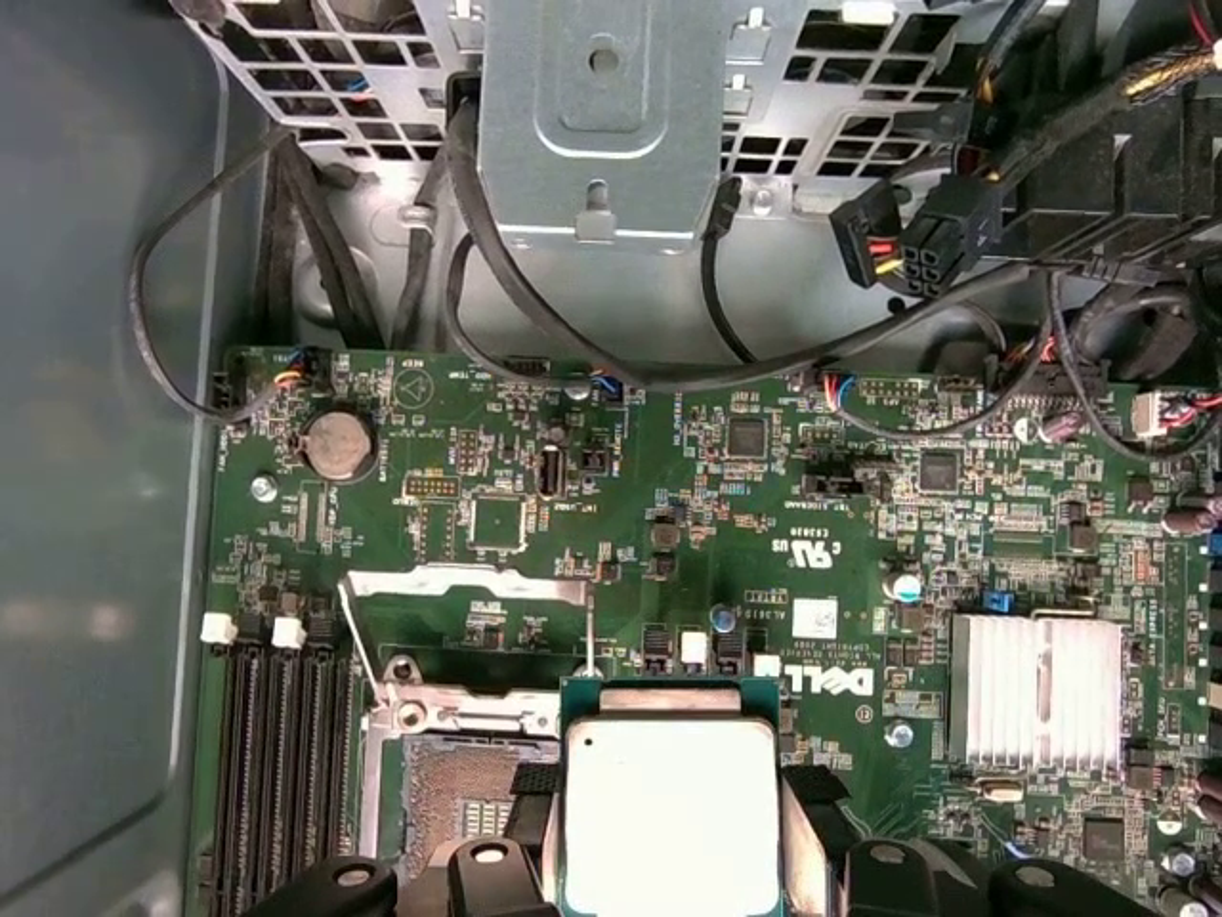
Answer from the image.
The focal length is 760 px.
<question>What's the minimum gripper opening that fits around the finned heatsink @ (1037, 688)? A rough figure will do.</question>
<answer>Approximately 2 in.</answer>
<question>Which is farther out, the metal drive cage @ (602, 113) or the cpu cover @ (466, 579)?</question>
<answer>The cpu cover.</answer>
